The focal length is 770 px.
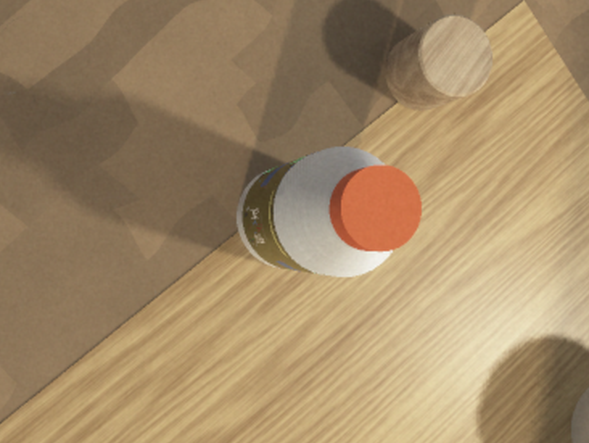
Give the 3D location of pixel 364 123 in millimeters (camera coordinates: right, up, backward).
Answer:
(37, 51, -404)

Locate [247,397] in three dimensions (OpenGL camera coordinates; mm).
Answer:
(-24, -88, -384)

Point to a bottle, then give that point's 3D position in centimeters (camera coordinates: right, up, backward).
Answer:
(329,213), at (1.3, 0.3, -27.6)

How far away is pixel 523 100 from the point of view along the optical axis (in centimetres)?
42.8

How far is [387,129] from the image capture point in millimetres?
406

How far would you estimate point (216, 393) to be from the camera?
380mm

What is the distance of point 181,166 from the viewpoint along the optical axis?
0.379m

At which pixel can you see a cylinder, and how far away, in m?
(440, 63), 0.365 m

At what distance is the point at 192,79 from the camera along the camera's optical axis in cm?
38.1

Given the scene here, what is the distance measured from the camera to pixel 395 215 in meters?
0.265

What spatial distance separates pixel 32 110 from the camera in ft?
1.188

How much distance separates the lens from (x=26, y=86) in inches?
14.24
